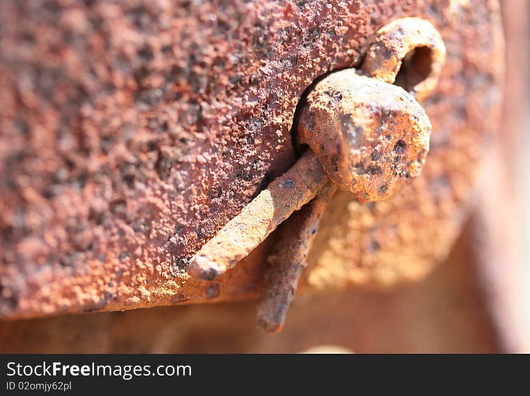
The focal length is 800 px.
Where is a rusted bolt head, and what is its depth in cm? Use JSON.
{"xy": [365, 134], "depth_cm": 8.0}
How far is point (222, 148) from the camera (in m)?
0.082
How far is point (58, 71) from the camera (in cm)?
7.1
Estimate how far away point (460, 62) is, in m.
0.100
